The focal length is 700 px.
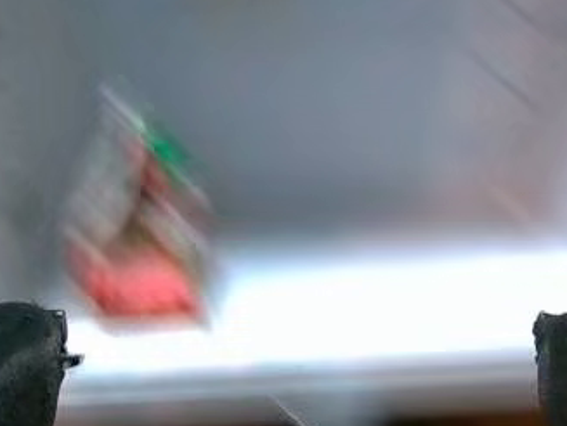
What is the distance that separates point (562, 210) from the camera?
0.46 meters

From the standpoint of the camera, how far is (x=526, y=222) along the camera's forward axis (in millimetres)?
493

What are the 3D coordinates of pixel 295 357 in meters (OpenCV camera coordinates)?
(0.006, 0.074, 0.357)

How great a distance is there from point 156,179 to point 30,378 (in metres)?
0.28

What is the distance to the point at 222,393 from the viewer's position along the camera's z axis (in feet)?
1.17

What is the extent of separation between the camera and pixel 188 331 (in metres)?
0.37

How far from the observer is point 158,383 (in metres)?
0.35

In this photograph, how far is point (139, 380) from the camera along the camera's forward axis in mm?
347

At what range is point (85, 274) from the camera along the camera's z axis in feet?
1.19

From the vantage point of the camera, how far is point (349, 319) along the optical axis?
38.4 cm

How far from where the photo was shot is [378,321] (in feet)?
1.26

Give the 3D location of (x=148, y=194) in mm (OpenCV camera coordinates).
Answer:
(-69, -9, 354)

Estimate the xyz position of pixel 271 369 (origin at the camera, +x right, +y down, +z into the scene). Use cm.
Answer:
(-0.6, 8.0, 35.5)
